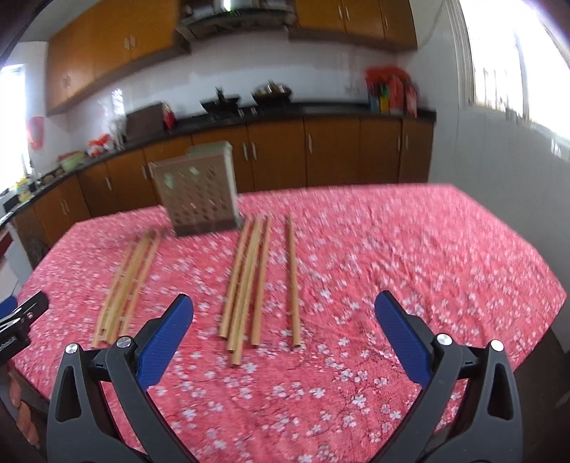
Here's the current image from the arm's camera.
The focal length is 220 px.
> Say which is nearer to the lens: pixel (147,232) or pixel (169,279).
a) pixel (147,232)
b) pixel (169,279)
b
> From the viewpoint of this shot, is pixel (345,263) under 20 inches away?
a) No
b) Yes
b
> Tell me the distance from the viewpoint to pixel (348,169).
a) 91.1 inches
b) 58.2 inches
b
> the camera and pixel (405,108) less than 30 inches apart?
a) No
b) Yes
a
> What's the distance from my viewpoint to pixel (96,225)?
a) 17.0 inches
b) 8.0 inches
a
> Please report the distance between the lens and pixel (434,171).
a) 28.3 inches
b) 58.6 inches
b
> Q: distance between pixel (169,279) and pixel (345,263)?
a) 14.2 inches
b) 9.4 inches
b
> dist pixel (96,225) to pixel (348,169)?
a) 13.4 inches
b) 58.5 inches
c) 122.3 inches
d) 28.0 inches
b
